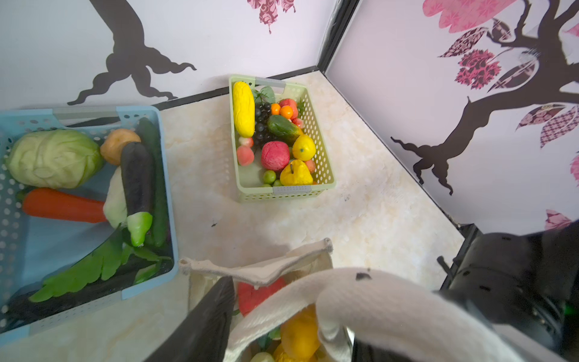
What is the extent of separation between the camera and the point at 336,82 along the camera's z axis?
811 millimetres

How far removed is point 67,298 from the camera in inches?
9.43

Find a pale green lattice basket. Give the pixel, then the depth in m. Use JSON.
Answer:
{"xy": [323, 157], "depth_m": 0.475}

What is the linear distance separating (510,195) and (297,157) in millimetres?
581

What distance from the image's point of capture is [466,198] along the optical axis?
24.29 inches

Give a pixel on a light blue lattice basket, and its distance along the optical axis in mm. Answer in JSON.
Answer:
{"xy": [62, 247], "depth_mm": 310}

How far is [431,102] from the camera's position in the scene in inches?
23.27

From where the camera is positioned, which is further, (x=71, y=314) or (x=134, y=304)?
(x=134, y=304)

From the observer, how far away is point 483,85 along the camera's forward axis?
0.493m

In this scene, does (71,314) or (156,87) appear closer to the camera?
(71,314)

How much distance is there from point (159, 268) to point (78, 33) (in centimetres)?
38.7

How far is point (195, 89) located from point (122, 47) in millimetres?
173

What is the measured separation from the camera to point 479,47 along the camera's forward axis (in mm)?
474

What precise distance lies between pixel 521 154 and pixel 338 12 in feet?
2.089

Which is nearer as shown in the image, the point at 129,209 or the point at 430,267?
the point at 129,209

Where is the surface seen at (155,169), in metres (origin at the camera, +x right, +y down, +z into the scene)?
(-0.226, -0.004, 0.333)

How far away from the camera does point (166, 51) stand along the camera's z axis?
0.442 meters

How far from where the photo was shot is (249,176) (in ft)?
1.528

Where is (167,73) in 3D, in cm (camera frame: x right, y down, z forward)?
(-29.4, -21.7, 47.5)
